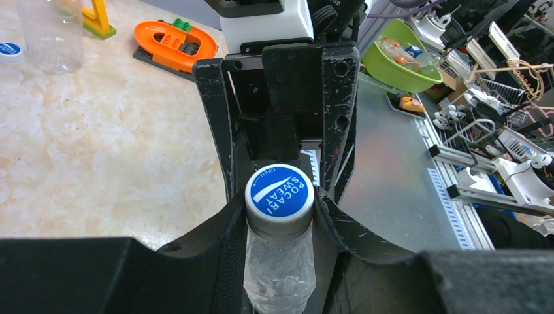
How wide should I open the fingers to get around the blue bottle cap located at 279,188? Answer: About 2.8 cm.
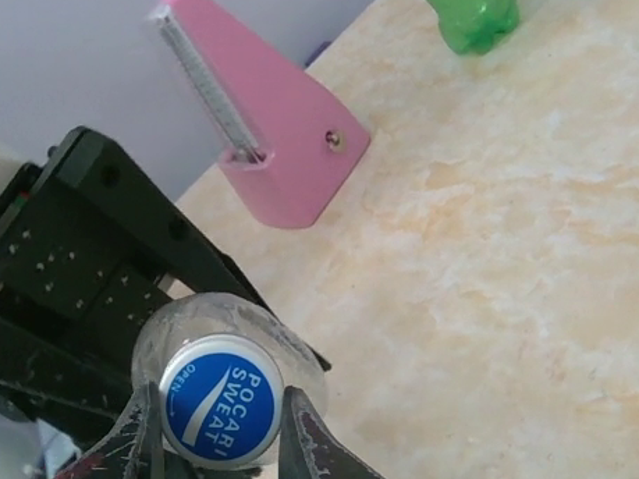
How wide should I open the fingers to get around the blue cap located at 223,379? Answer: About 2.6 cm.
